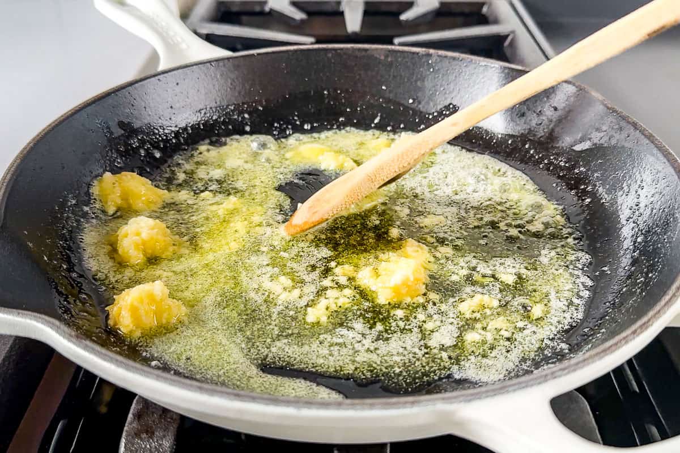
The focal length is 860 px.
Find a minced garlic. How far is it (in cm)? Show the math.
Location: (144, 309)
Edge pixels: (109, 316), (181, 303)
Span in the image = √((181 - 109)² + (316 - 303)²) = 73 px
Physical span ≈ 2.8 cm
Depth = focal length × physical span / span in the image = 860 × 2.8 / 73 = 33.0 cm
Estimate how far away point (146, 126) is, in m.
0.427
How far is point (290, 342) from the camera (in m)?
0.330
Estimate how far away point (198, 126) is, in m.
0.446
